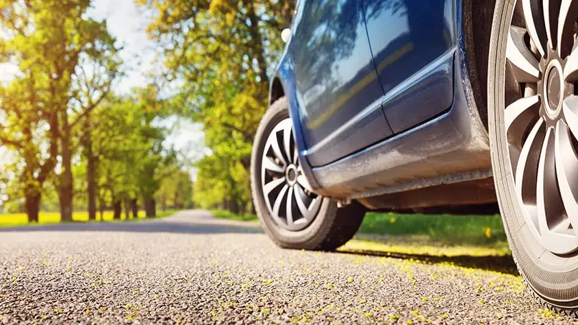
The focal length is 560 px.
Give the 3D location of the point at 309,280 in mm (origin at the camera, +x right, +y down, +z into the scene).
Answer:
(100, 561, 2646)

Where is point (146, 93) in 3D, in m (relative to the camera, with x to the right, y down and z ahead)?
(-3.82, -1.84, 15.08)

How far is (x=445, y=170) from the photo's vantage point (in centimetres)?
253

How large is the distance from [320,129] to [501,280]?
4.96 ft

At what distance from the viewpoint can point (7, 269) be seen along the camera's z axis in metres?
3.06

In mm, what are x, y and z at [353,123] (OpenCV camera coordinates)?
(359, -217, 3101)

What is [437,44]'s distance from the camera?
2236 mm

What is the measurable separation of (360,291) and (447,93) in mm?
885

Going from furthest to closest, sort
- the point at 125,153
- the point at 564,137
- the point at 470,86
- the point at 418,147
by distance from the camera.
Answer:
the point at 125,153 > the point at 418,147 > the point at 470,86 > the point at 564,137

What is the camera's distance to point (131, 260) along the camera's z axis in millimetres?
3709

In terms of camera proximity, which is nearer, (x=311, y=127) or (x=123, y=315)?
(x=123, y=315)

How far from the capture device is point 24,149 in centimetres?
2254

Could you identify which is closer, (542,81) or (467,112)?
(542,81)

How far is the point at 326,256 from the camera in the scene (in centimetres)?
396

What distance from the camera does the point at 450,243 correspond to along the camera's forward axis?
5.92 m

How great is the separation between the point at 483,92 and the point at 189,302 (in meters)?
1.37

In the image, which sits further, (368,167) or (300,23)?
(300,23)

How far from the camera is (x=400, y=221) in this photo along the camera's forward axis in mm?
9290

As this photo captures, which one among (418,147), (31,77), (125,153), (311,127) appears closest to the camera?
(418,147)

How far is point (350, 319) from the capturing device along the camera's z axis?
173 centimetres

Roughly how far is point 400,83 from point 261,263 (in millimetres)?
1493

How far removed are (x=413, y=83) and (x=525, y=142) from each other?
664 mm

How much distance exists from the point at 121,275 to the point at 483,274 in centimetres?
187
